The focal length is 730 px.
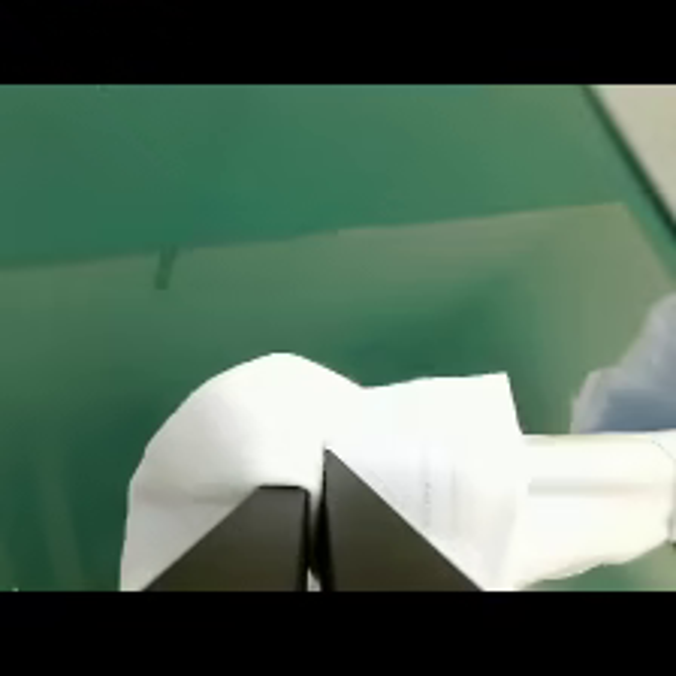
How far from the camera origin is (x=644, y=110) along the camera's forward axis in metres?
1.166

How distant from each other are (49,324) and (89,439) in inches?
4.16

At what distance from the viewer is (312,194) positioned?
31.25 inches

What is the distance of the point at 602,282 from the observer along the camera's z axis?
0.900 metres

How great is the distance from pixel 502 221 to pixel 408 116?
18.5 cm

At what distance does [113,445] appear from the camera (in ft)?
1.855

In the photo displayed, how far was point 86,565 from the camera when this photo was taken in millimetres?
529

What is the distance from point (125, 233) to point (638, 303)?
629mm

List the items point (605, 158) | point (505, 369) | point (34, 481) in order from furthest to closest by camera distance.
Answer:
point (605, 158)
point (505, 369)
point (34, 481)

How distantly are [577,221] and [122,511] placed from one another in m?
0.692

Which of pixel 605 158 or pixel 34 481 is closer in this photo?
pixel 34 481

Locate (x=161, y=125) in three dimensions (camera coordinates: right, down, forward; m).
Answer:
(-0.161, -0.235, 0.759)

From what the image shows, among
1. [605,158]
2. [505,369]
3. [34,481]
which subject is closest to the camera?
[34,481]

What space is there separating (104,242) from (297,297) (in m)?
0.186

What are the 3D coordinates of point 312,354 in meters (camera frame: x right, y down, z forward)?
(-0.003, 0.004, 0.675)

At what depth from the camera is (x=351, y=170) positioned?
0.837 m

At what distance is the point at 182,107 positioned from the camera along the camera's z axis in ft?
2.567

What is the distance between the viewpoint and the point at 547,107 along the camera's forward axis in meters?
1.067

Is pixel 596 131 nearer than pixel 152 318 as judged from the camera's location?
No

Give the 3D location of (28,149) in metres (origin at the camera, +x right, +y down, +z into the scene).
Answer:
(-0.268, -0.188, 0.679)

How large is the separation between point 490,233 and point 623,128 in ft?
1.390

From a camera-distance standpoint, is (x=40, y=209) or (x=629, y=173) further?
(x=629, y=173)

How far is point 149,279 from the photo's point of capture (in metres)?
0.654
